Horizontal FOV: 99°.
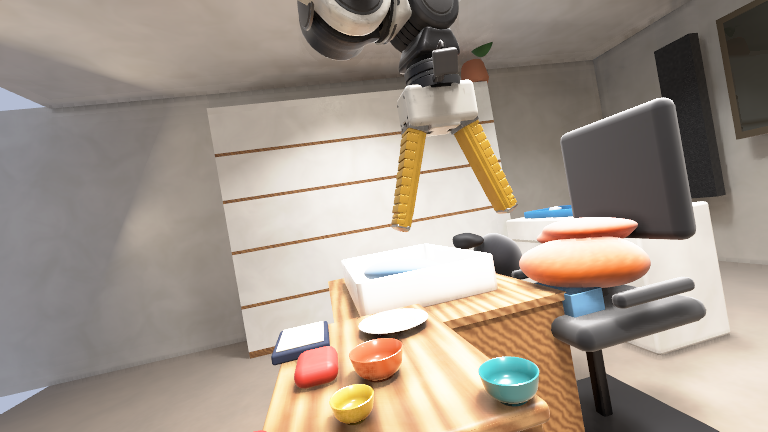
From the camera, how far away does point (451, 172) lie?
3.42 meters

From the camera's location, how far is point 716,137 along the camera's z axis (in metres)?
3.30

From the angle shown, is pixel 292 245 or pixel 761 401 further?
pixel 292 245

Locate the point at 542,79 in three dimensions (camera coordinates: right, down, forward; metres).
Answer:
(2.089, -1.799, 4.345)

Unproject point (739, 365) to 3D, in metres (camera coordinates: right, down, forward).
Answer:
(1.820, 0.765, 1.688)

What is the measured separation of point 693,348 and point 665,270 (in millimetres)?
481

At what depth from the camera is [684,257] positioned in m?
1.95

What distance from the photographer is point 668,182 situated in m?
1.24

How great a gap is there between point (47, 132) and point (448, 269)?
418.1 centimetres

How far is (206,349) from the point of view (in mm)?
3463

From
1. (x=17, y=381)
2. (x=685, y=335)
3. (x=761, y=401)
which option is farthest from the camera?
(x=17, y=381)

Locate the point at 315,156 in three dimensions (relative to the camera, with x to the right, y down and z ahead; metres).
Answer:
(-0.656, -0.569, 3.155)

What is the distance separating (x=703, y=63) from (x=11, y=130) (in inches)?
269.73

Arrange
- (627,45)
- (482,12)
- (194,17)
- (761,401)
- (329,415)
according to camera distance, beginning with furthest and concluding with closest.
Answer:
(627,45), (482,12), (194,17), (761,401), (329,415)

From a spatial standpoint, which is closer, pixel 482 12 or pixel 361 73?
pixel 482 12

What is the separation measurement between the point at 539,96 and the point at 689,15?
1.52 metres

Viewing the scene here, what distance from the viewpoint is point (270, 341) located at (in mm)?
3021

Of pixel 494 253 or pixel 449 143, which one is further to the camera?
pixel 449 143

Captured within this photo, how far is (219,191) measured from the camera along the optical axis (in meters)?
3.54

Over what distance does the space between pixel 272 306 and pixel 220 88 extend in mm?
2320

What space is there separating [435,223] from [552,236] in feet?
6.21

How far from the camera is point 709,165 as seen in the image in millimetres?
3203

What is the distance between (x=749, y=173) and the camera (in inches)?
122.07
